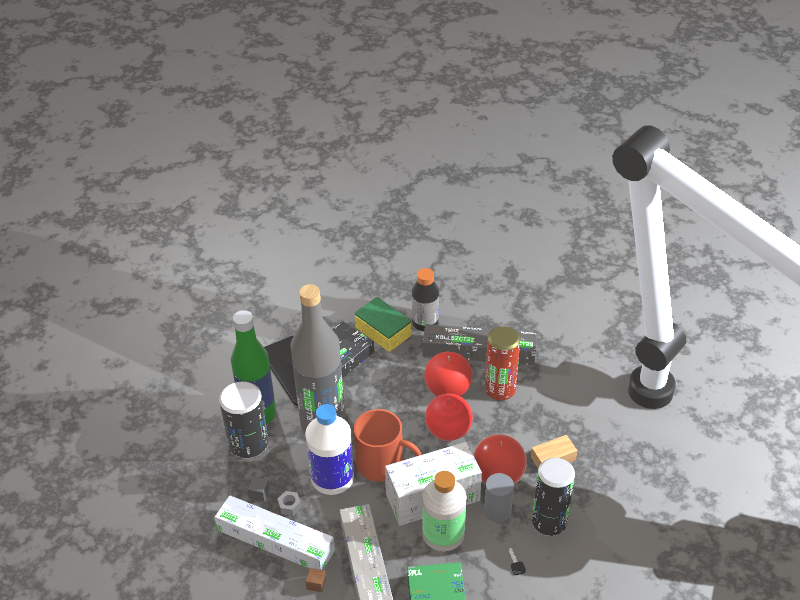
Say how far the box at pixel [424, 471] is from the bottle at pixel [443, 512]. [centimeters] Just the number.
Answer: 10
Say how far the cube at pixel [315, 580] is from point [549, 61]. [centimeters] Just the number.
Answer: 147
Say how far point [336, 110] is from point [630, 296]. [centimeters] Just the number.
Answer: 83
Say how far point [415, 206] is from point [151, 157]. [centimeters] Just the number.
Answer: 59
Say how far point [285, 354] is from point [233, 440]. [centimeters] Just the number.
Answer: 23
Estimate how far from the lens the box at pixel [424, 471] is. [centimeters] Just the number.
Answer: 167
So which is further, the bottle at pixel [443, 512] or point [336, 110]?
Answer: point [336, 110]
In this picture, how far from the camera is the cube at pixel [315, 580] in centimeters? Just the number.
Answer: 160
